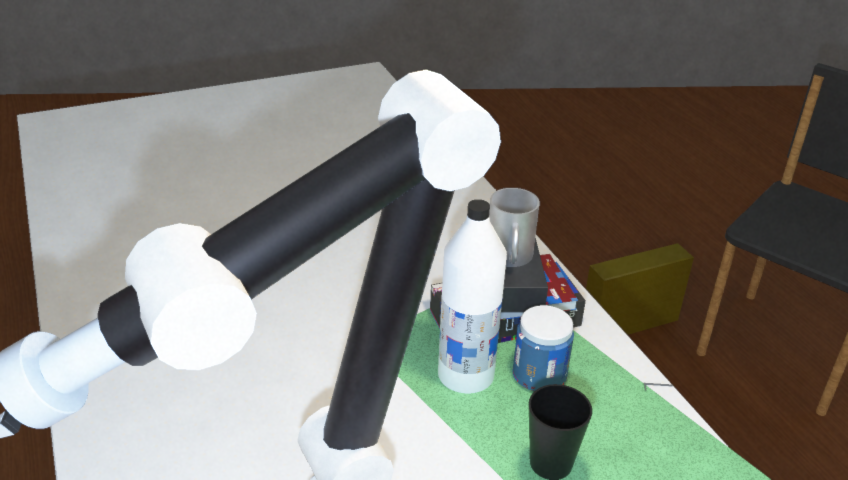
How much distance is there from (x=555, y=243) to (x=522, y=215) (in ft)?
6.363

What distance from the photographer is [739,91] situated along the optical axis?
4.344 m

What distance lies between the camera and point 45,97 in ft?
13.396

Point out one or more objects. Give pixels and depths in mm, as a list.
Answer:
- bottle (471, 303): 1230 mm
- mug (515, 224): 1328 mm

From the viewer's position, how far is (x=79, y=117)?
201.5 centimetres

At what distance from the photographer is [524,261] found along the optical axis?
1386 millimetres

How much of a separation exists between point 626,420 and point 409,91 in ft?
2.203

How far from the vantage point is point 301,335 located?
142.9cm

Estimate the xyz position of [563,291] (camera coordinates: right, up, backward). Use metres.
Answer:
(0.225, -0.083, -1.419)

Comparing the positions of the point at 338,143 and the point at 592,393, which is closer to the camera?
the point at 592,393

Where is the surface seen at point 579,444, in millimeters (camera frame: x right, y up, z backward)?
(206, -271, -1167)

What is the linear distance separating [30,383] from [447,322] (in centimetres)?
63.9

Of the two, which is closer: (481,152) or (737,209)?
(481,152)

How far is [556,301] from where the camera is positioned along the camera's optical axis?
1.398 meters

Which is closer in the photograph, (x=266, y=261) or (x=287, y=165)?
(x=266, y=261)

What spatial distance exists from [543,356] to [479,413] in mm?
127

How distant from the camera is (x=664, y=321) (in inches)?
112.93

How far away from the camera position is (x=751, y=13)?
4174mm
